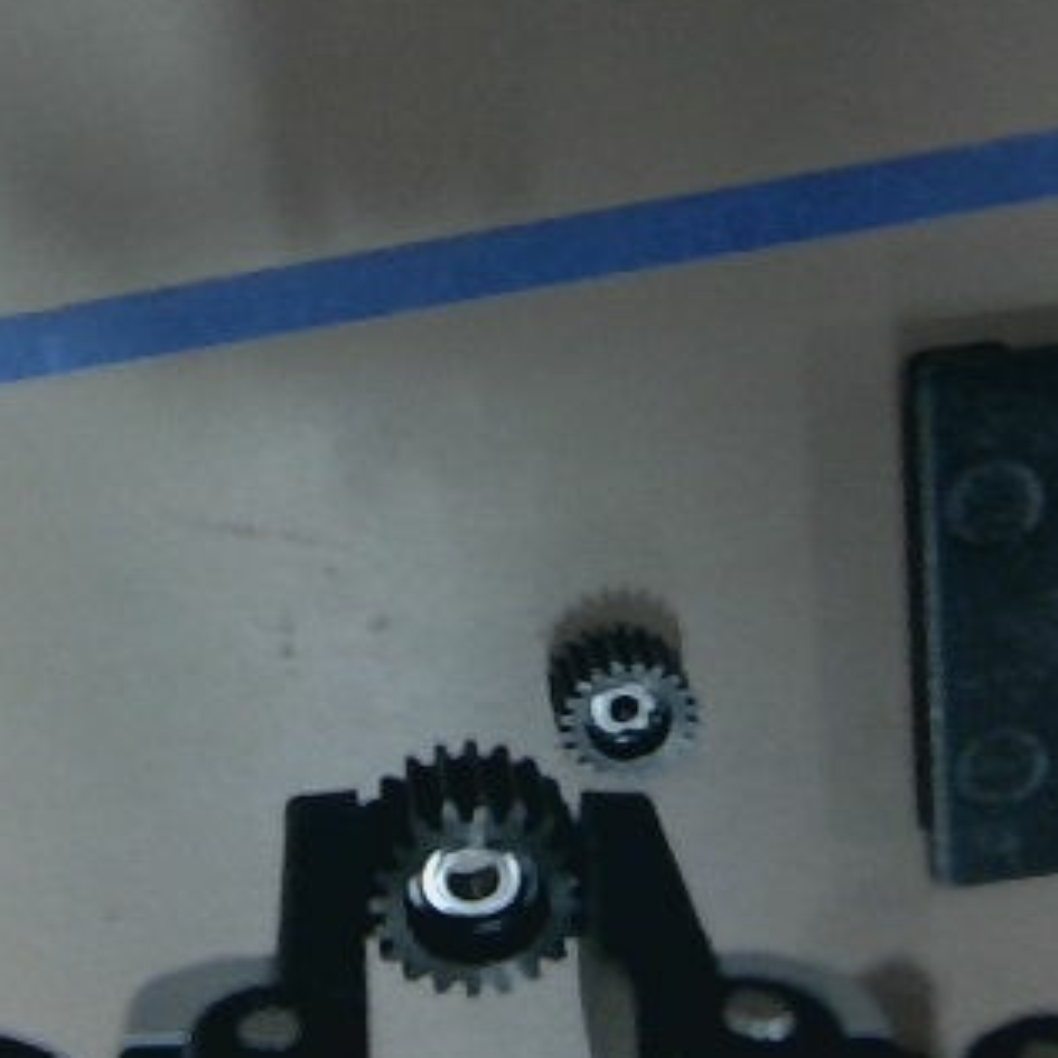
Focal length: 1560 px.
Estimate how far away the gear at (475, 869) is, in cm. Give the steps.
Actual size ~ 2.5 cm
Edges: (475, 747), (475, 992)
Apparent size = 992 - 747 = 245 px
Distance = focal length * actual size / apparent size = 1560 * 2.5 / 245 = 15.9 cm
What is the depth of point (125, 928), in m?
0.257
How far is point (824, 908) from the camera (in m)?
0.260
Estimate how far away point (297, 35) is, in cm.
21.1
